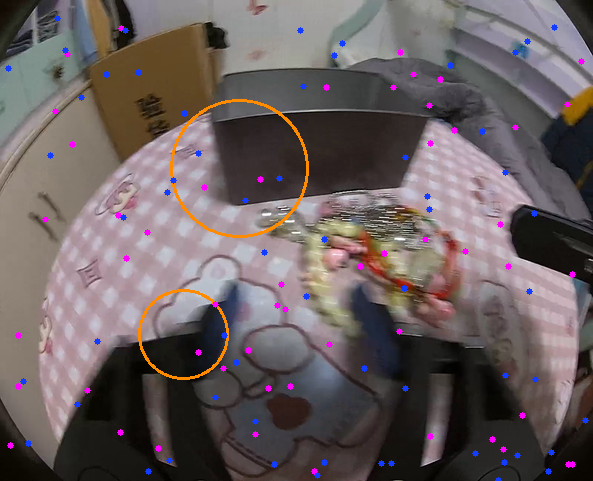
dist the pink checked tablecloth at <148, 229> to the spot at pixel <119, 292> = 5.1 cm
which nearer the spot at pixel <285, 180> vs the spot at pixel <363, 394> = The spot at pixel <363, 394>
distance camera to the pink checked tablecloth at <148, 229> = 14.3 cm
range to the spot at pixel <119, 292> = 11.4 cm
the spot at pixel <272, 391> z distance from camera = 9.1 cm
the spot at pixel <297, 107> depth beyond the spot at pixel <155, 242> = 5.9 cm
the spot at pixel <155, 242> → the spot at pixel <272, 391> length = 12.1 cm
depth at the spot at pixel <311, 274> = 12.7 cm
